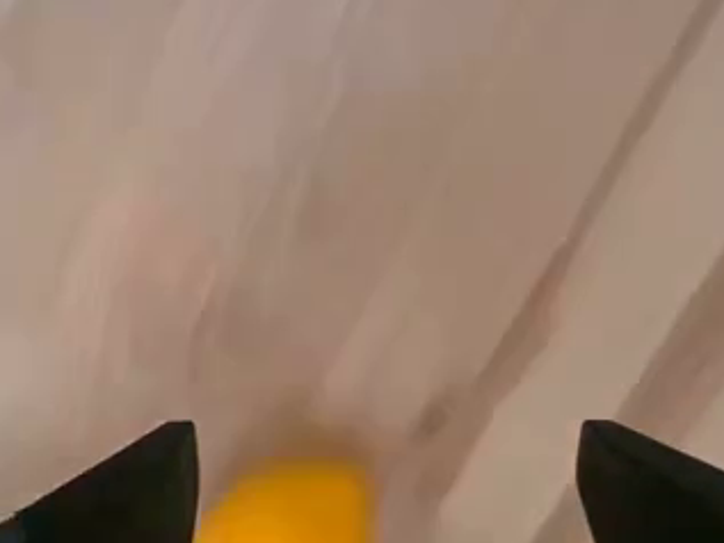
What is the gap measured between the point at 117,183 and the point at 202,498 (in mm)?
115

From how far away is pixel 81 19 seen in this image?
23.1 centimetres

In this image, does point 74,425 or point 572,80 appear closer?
point 572,80

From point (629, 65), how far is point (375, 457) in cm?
15.1

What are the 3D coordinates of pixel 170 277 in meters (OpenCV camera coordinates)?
(-0.065, 0.002, 0.246)

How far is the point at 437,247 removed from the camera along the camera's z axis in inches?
9.64

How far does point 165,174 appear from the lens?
0.787 ft

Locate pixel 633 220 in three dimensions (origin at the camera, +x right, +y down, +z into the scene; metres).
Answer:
(0.086, -0.016, 0.243)

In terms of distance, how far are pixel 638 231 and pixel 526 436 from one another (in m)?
0.08

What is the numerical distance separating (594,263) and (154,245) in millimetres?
145

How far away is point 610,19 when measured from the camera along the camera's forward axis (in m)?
0.23

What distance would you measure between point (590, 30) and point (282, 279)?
122 mm

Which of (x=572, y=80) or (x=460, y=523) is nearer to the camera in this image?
(x=572, y=80)

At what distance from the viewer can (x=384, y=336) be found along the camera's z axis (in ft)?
0.82

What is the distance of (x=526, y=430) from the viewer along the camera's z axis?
0.843ft

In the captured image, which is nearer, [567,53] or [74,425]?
[567,53]

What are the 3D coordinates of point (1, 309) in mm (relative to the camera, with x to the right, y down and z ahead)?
(-125, 13, 248)

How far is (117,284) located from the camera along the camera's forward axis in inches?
9.72

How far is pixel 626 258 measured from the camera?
0.806 ft

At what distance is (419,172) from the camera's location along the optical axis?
24.0 centimetres
